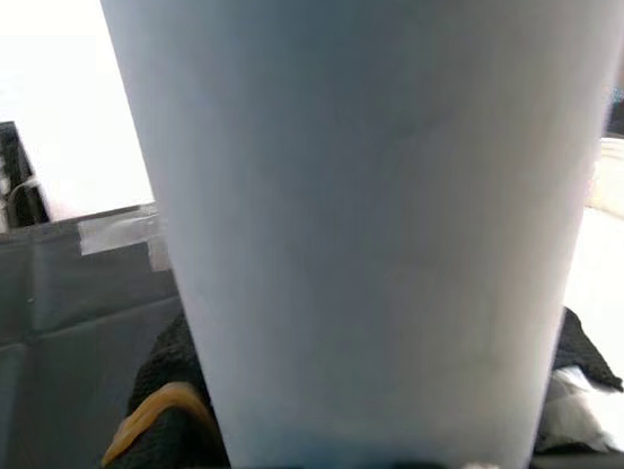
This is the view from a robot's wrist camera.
Please tell me the depth of the point at (456, 319) as seen from the camera. Give it in millimeters. Digits only.
Answer: 55
How far is the point at (331, 427) from me, looking through this camera in millimeters? Digits only.
Answer: 63
I'd like to know the distance between the point at (297, 457) and the point at (256, 458). Give it in millimeters. Digits only.
Answer: 7
Could you tell me how far apart the point at (456, 319) and the point at (191, 373) really are in millimeters? Digits only.
Answer: 40
